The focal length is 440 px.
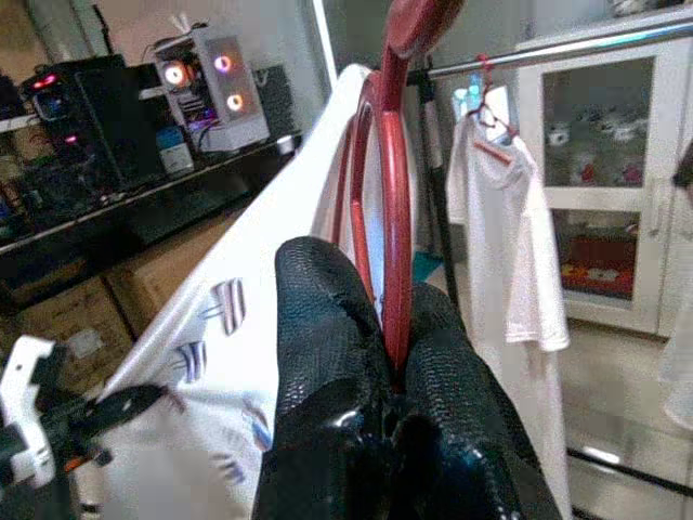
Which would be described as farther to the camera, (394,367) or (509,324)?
(509,324)

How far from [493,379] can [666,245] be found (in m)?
1.317

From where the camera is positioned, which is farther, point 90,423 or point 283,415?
point 90,423

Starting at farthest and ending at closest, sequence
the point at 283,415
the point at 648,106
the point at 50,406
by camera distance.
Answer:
the point at 648,106
the point at 50,406
the point at 283,415

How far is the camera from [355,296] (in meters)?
0.077

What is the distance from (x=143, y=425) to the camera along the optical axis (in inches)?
16.19

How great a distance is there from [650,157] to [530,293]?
662 millimetres

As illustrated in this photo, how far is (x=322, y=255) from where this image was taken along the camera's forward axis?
0.090 meters

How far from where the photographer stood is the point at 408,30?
64 mm

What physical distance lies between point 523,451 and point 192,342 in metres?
0.328

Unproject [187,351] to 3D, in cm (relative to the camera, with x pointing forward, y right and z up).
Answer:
(36.0, -13.0, -8.3)

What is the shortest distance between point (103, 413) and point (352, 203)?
14.28 inches

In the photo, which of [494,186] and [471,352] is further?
[494,186]

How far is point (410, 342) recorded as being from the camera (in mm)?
71

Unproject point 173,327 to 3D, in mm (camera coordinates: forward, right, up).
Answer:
(350, -137, -62)

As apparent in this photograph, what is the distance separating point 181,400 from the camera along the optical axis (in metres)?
0.393

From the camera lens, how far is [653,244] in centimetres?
113.2

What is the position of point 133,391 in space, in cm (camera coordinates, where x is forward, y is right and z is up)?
(39.6, -19.2, -12.9)

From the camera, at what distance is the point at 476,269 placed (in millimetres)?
866

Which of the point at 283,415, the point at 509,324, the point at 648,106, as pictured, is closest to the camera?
the point at 283,415

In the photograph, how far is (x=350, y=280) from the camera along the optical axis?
0.271 feet

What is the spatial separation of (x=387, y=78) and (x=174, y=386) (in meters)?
0.382

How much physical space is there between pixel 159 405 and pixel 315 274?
39.0 centimetres
